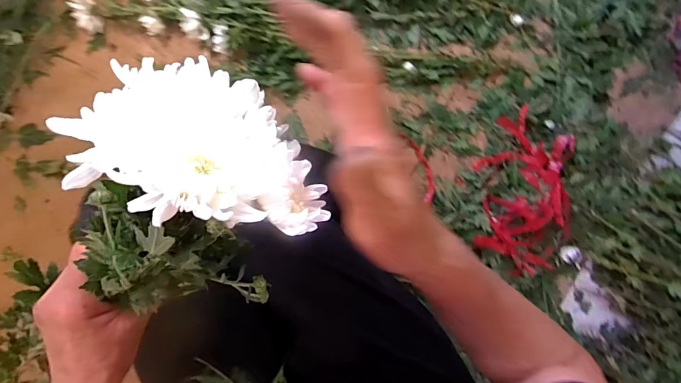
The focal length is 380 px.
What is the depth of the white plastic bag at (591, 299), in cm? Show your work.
Edges: (559, 251), (615, 338)
Real size ≈ 21.7 cm
Size in pixels = √((615 − 559)² + (338 − 251)²) = 103 px
Depth = focal length × real size ÷ size in pixels = 380 × 21.7 ÷ 103 = 80.1 cm
